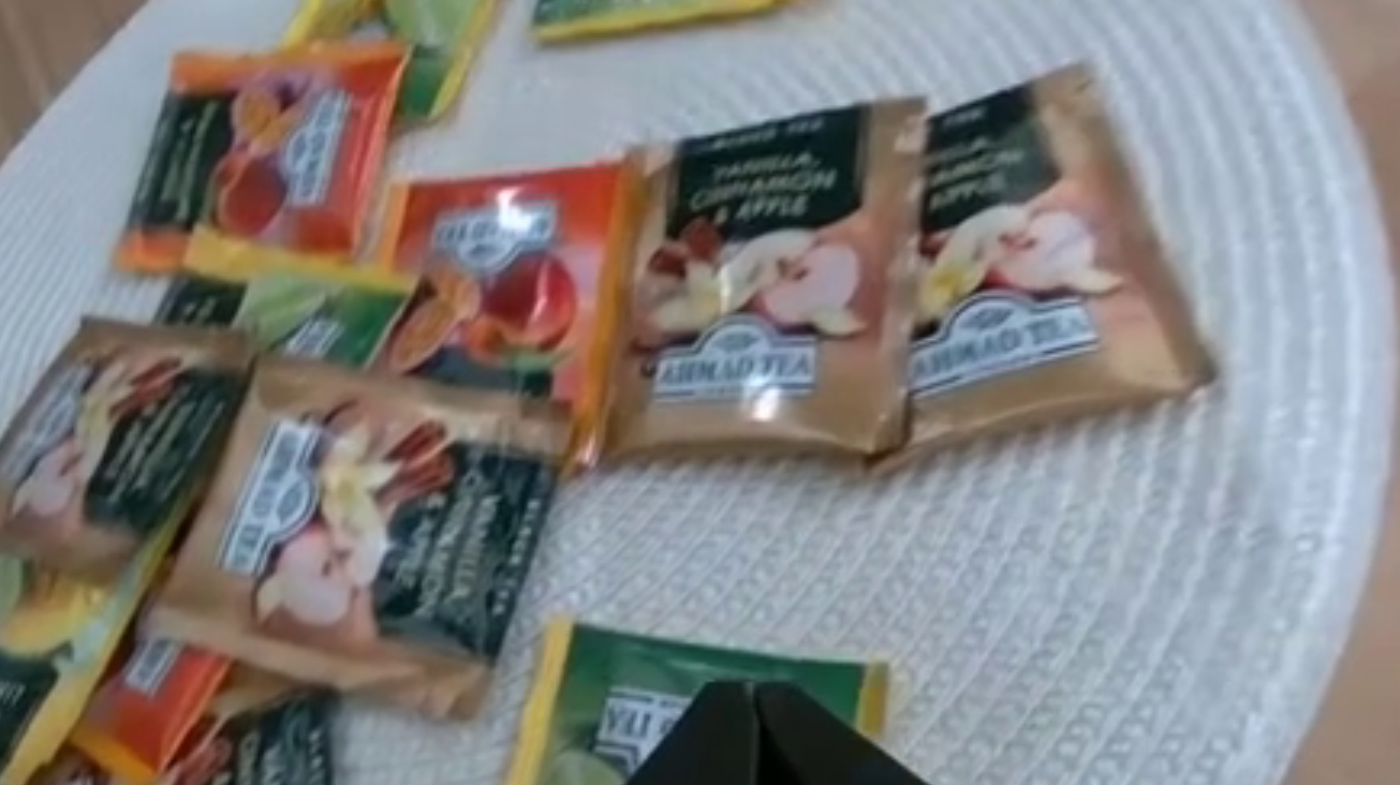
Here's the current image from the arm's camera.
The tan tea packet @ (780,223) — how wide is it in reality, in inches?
2.3in
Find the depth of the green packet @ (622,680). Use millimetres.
181mm
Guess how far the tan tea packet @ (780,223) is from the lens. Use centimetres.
20.9cm
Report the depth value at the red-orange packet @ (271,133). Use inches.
10.8in
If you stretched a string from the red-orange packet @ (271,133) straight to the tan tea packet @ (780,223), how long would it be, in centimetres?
14.8cm
